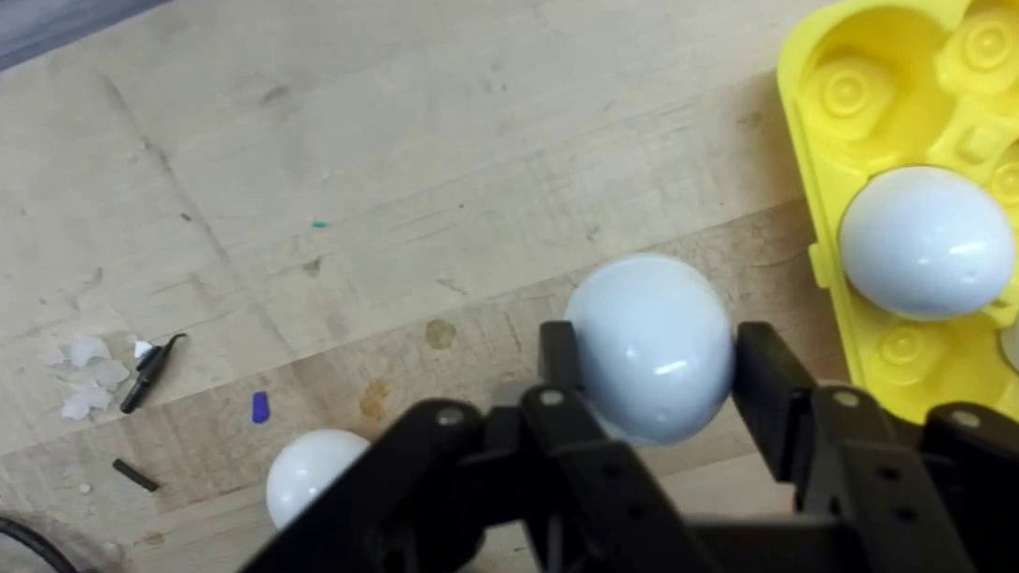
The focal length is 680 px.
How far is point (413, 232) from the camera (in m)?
0.256
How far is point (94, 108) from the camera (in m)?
0.251
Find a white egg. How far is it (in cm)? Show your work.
Position in the image: (651, 342)
Edge pixels: (629, 256), (682, 440)
Size in the image = √((682 - 629)² + (440 - 256)²) = 191 px
True size ≈ 5.0 cm
Distance from the camera = focal length · true size / size in the image = 680 · 5.0 / 191 = 17.8 cm
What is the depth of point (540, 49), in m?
0.235
